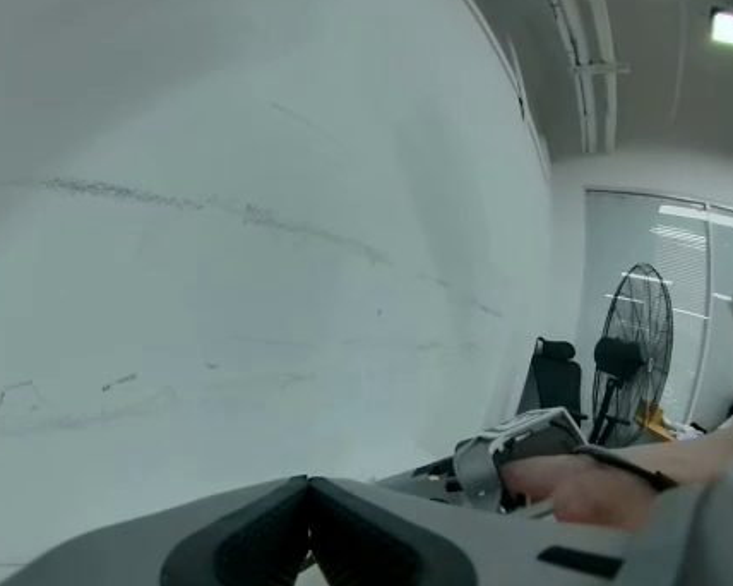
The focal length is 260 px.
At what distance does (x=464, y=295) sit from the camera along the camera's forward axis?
51.2 centimetres

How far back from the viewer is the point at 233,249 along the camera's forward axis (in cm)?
17.5

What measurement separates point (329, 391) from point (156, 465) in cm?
18.1

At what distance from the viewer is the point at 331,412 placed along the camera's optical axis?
0.867 ft

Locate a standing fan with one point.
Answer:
(632, 336)

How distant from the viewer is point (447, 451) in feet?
1.997

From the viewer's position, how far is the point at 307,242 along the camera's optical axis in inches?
8.90

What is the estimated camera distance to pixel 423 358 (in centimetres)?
41.0

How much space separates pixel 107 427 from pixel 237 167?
0.211 metres

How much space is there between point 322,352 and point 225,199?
162 millimetres

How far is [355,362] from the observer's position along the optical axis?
286 mm

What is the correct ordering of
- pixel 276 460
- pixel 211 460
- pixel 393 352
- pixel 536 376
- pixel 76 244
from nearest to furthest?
pixel 76 244 → pixel 211 460 → pixel 276 460 → pixel 393 352 → pixel 536 376

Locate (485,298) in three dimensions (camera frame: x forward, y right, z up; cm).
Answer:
(61.8, 28.4, -0.8)

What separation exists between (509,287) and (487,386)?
0.312 m

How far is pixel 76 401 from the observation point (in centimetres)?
8.8

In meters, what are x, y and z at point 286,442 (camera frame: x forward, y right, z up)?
(0.220, -0.075, -0.149)

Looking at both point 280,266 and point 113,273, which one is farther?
point 280,266

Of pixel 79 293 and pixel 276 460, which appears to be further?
pixel 276 460
